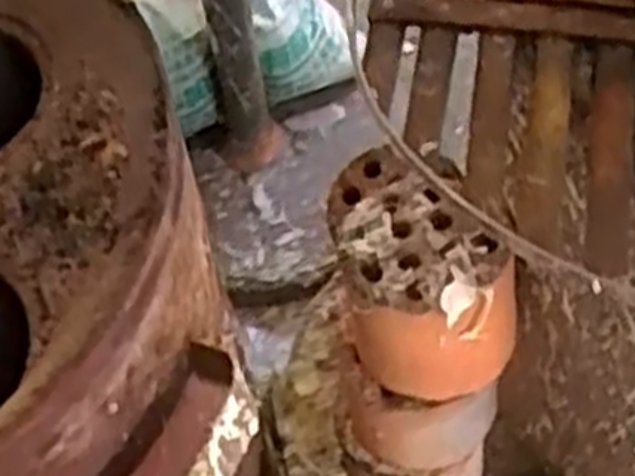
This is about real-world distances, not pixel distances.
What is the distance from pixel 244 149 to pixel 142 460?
922 millimetres

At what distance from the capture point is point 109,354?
0.524 m

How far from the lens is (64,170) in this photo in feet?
1.969

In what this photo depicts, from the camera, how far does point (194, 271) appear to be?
62.8 centimetres

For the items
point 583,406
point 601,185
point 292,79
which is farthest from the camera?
point 292,79

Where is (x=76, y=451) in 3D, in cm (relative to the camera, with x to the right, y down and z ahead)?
(-10.7, 9.5, 54.1)

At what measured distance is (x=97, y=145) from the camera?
0.605 meters

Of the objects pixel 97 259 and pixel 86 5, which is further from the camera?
pixel 86 5

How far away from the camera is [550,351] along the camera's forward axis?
72.4 centimetres

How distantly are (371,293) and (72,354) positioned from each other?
7.56 inches

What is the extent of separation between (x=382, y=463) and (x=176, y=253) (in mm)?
259

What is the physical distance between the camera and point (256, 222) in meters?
1.511

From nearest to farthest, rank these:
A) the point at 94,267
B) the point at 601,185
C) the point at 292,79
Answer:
the point at 601,185 < the point at 94,267 < the point at 292,79

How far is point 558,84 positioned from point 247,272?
95.5cm

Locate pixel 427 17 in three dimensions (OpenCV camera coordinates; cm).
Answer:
(5.4, -10.8, 56.4)

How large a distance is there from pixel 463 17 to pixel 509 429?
1.303 feet

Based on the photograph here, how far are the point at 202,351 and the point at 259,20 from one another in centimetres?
89.0

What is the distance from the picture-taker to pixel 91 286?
1.826 ft

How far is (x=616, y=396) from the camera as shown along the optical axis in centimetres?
67.2

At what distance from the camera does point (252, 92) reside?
145.9cm

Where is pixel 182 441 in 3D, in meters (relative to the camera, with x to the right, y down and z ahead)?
(-0.074, 0.111, 0.663)

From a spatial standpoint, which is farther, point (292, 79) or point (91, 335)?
point (292, 79)
